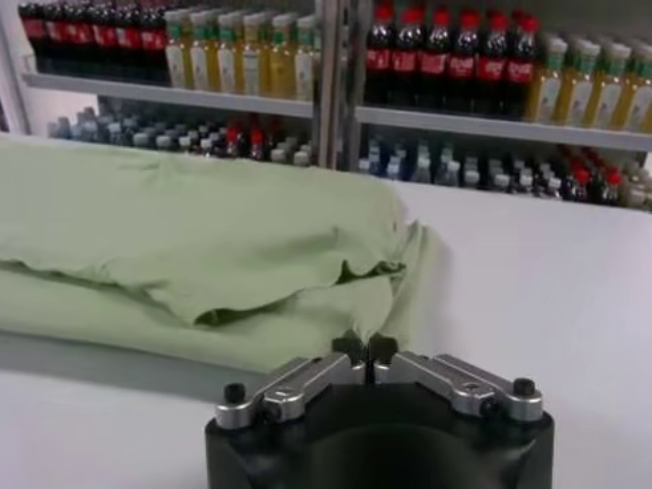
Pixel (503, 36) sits 1.042 metres from the camera.
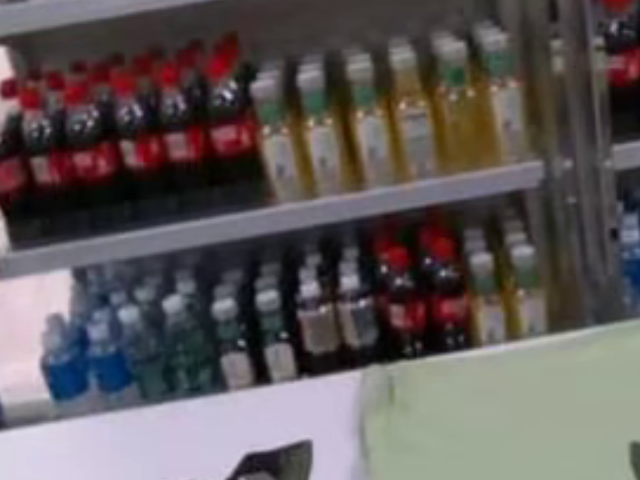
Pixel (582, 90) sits 1.051 metres from the camera.
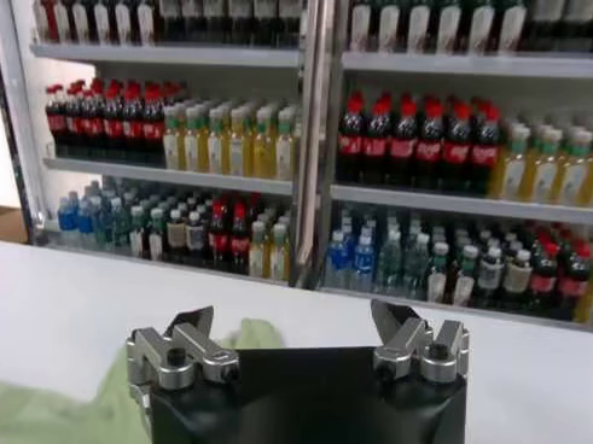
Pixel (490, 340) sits 0.421 metres from the camera.
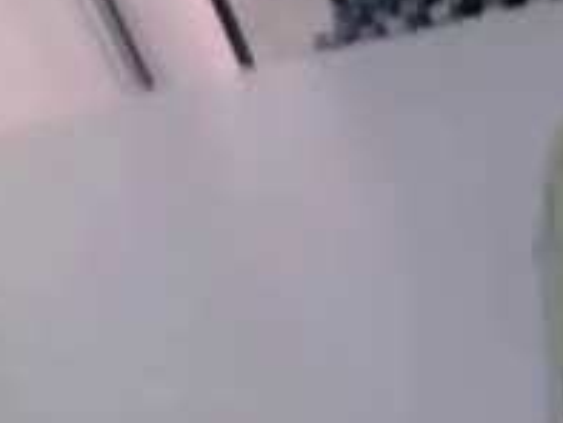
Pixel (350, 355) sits 0.399 metres from the camera.
